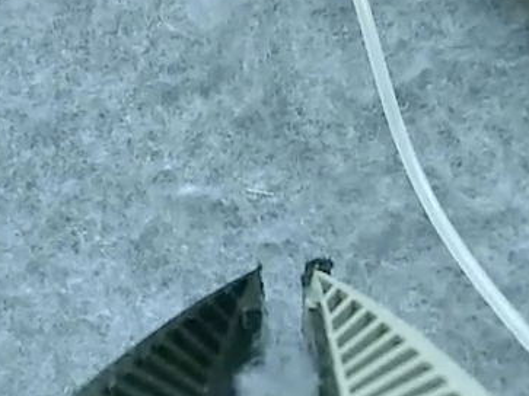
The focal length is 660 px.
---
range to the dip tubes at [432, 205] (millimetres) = 134
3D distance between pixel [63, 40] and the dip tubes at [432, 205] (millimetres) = 106
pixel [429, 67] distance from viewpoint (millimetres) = 137
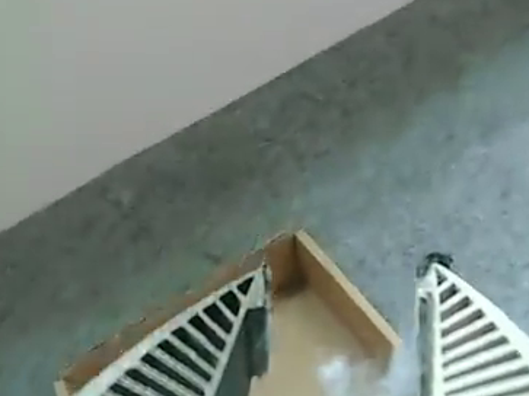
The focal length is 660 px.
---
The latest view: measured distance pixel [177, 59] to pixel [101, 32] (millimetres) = 59
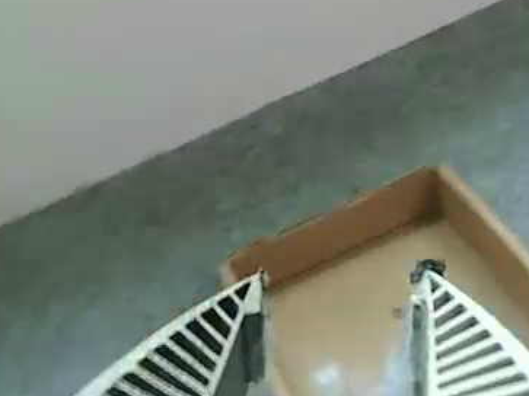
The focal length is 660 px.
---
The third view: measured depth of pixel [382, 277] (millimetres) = 405
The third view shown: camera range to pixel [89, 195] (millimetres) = 521
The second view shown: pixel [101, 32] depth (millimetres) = 420
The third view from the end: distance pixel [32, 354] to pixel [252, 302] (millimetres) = 76
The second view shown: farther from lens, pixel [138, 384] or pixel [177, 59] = pixel [177, 59]
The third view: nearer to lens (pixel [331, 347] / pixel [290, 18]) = pixel [331, 347]
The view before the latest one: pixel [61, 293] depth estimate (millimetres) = 426
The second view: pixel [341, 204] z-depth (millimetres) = 426
